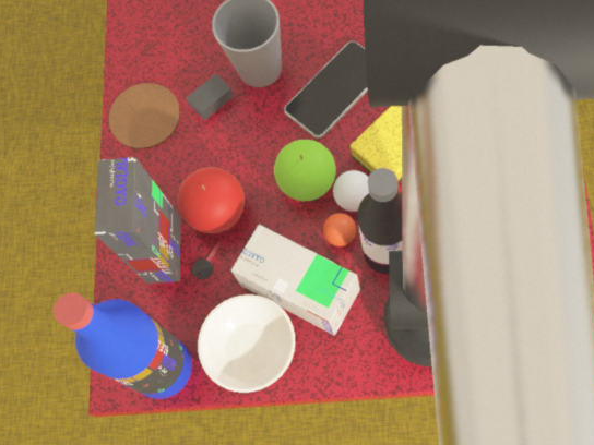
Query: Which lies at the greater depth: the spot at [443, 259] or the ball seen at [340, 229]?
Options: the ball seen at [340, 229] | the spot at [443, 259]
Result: the ball seen at [340, 229]
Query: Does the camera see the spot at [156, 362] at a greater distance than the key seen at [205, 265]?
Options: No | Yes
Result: No
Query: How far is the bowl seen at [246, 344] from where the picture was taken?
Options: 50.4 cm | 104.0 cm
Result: 104.0 cm
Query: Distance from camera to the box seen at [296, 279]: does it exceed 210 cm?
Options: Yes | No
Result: No
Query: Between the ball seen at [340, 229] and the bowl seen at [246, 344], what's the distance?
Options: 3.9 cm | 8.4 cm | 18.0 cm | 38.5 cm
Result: 18.0 cm
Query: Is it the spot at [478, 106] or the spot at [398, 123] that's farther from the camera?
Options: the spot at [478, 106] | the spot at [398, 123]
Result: the spot at [398, 123]
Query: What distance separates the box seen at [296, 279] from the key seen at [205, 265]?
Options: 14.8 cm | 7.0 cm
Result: 14.8 cm
